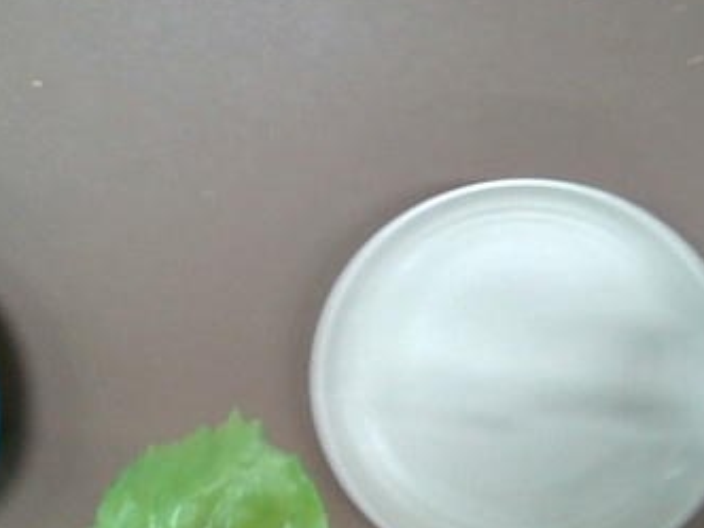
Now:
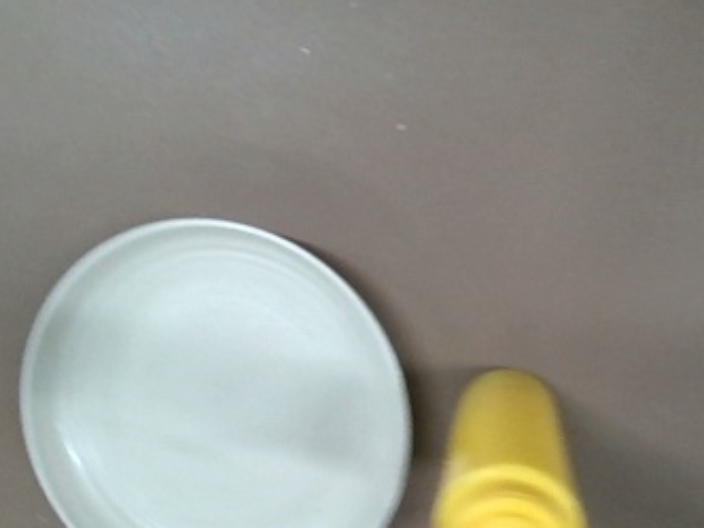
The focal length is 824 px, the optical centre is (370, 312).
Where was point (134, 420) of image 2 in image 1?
[425, 400]
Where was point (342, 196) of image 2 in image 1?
[636, 140]
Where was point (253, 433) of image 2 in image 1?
[555, 398]
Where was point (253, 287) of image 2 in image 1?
[550, 246]
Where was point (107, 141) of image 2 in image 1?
[372, 113]
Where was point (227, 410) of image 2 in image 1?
[526, 377]
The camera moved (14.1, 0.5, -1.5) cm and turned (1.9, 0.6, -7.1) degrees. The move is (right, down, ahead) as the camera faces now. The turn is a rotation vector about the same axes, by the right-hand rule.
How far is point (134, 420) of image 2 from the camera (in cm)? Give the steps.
Same point in image 1: (425, 400)
Lens distortion: small
Without the rotation = (425, 400) rotated by (-1.9, -0.6, 7.1) degrees = (404, 433)
Disparity in x = 404 - 134 = 270 px
Pixels from centre = 404 - 370 = 34 px
Depth = (focal length * move right - pixels from centre * move ahead) / disparity = (824 * 14.1 - 34 * (-1.5)) / 270 = (11618.4 - (-51)) / 270 = 11669.4 / 270 = 43.2 cm
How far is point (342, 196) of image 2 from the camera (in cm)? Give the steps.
Same point in image 1: (636, 140)
Lens distortion: small
Without the rotation = (636, 140) rotated by (-1.9, -0.6, 7.1) degrees = (642, 202)
Disparity in x = 642 - 342 = 300 px
Pixels from centre = 642 - 370 = 272 px
Depth = (focal length * move right - pixels from centre * move ahead) / disparity = (824 * 14.1 - 272 * (-1.5)) / 300 = (11618.4 - (-408)) / 300 = 12026.4 / 300 = 40.1 cm
